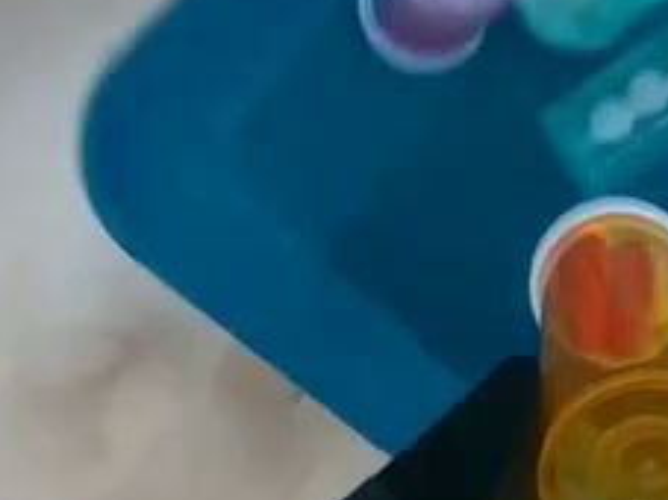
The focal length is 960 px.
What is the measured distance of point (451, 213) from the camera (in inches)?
8.21

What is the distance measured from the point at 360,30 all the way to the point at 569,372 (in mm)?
128

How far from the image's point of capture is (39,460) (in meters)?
0.216

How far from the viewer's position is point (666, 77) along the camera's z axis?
0.650ft

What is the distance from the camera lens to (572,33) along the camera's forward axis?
0.193 metres

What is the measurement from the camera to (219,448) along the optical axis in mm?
216

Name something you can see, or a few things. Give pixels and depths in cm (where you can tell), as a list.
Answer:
- teal basket [233,201]
- orange pill bottle [642,404]: 8.4 cm

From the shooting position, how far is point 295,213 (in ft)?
0.680

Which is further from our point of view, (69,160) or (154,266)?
(69,160)

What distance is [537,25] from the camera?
19.6cm

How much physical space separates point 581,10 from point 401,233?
0.061 meters

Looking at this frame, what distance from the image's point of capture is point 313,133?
0.207 metres

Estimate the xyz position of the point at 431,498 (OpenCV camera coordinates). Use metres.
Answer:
(0.007, 0.019, 0.072)

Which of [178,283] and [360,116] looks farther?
[360,116]

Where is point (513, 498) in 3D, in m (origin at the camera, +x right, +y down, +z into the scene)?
(0.015, 0.020, 0.077)

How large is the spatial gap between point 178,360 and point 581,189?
0.094 meters

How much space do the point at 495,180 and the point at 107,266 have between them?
0.083m
